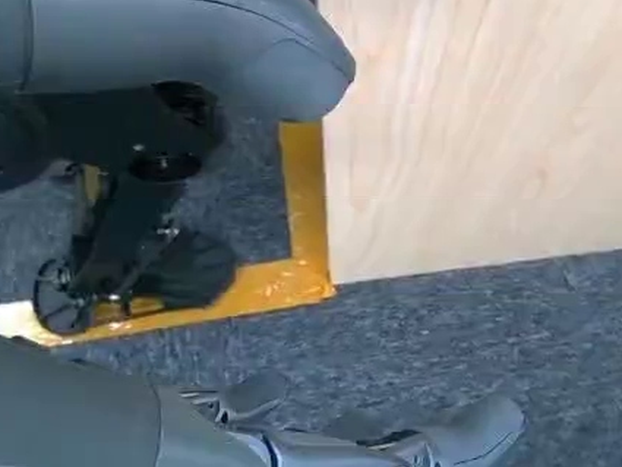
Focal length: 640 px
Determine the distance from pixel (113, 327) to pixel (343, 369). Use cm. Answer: about 27.7 centimeters
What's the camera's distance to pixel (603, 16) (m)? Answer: about 0.310 meters
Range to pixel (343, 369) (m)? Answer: about 0.720 meters
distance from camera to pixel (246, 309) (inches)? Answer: about 30.2 inches
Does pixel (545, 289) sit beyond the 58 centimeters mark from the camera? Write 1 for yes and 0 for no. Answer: 1
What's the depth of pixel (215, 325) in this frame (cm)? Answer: about 75.5 centimeters
